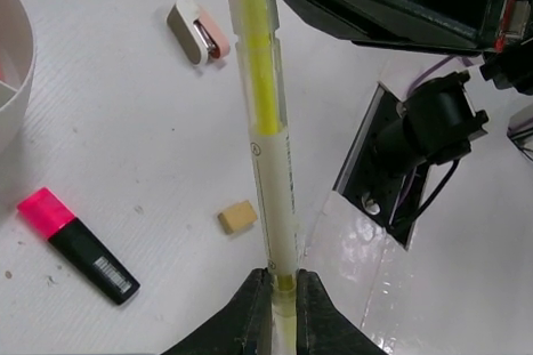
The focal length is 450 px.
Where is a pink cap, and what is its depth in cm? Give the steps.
Position in the image: (42, 209)
Opposite edges: (30, 196), (61, 229)
Span in the image = √((61 − 30)² + (229 − 196)²) = 45 px
True span ≈ 3.2 cm
Distance from the camera = focal length × true span / span in the image = 450 × 3.2 / 45 = 32.0 cm
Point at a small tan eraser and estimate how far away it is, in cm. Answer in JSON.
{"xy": [240, 215], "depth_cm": 42.7}
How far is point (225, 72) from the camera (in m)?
0.477
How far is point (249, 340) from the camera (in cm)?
8.6
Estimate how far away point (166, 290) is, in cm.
37.8
